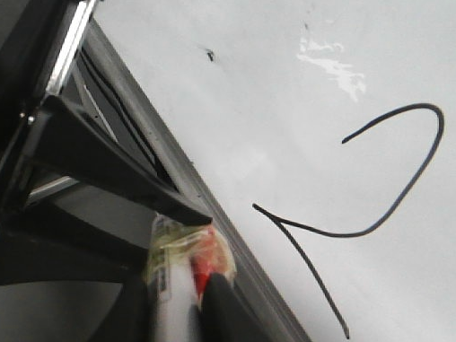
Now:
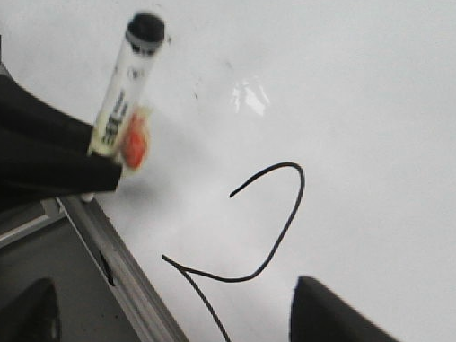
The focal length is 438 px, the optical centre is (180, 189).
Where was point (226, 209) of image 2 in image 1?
[337, 156]
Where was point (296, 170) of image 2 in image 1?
[433, 112]
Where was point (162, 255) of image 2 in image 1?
[254, 204]
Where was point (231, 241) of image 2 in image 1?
[340, 192]
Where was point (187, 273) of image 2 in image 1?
[282, 224]
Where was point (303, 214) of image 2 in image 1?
[440, 164]
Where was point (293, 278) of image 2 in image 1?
[419, 236]
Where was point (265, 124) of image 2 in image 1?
[396, 57]
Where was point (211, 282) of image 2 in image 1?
[312, 236]
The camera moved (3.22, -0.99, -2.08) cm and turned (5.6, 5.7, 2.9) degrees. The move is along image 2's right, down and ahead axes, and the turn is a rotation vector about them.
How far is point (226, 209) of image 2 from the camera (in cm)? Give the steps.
In image 1: (337, 156)
Lens distortion: small
With the camera's turn undone = (337, 156) rotated by (-5.6, -5.7, -2.9) degrees = (288, 193)
Disparity in x = 288 - 226 = 62 px
Pixels from centre = 288 - 180 = 108 px
Depth = (focal length * move right - pixels from centre * move ahead) / disparity = (438 * 3.22 - 108 * (-2.08)) / 62 = (1410.36 - (-224.64)) / 62 = 1635 / 62 = 26.4 cm
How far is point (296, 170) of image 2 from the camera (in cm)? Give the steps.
In image 1: (433, 112)
Lens distortion: small
With the camera's turn undone = (433, 112) rotated by (-5.6, -5.7, -2.9) degrees = (372, 147)
Disparity in x = 372 - 296 = 76 px
Pixels from centre = 372 - 180 = 192 px
Depth = (focal length * move right - pixels from centre * move ahead) / disparity = (438 * 3.22 - 192 * (-2.08)) / 76 = (1410.36 - (-399.36)) / 76 = 1809.72 / 76 = 23.8 cm
